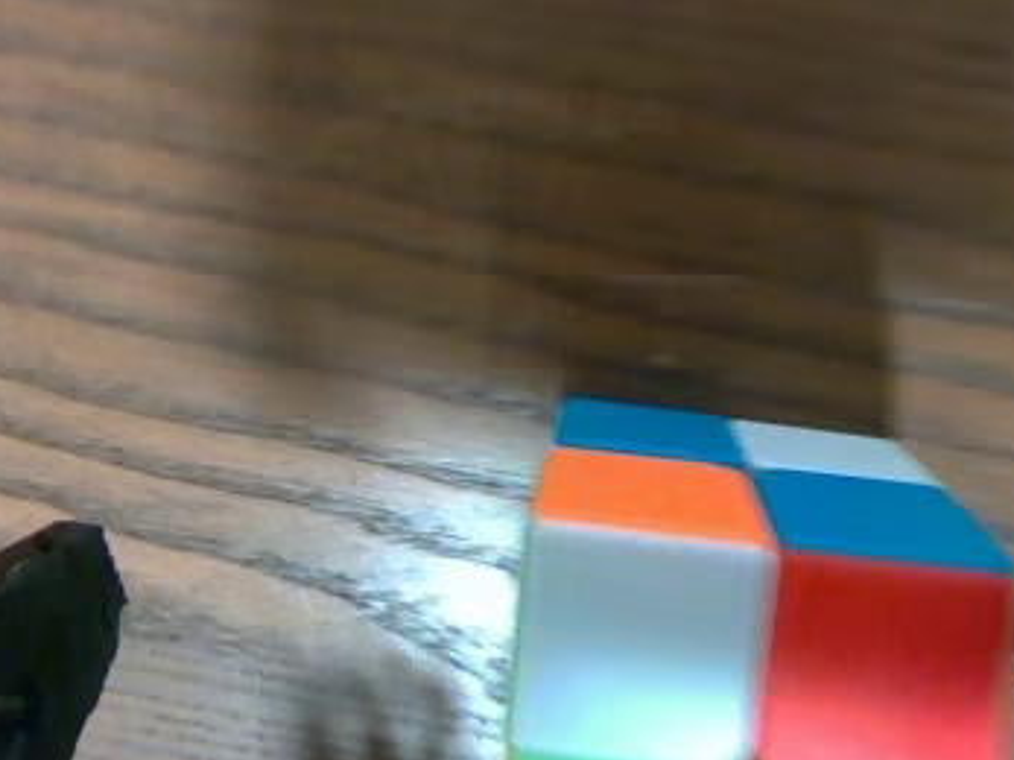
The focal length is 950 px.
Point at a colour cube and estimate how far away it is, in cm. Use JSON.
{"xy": [767, 600], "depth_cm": 9.5}
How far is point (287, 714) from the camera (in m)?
0.151
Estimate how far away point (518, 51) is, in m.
0.143
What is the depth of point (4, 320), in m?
0.151
